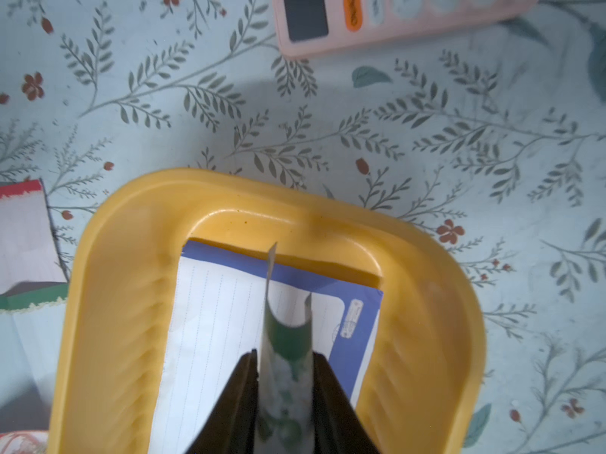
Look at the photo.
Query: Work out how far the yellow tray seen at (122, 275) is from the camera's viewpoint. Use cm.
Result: That's 11.5 cm.
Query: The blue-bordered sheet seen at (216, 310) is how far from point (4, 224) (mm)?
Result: Just about 156 mm.
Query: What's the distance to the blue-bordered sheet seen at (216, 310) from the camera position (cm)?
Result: The blue-bordered sheet seen at (216, 310) sits about 15.3 cm away.
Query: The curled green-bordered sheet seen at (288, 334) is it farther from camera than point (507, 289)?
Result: Nope
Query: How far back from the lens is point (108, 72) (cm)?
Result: Approximately 15.0 cm.
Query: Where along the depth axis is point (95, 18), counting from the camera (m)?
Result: Its depth is about 0.147 m.
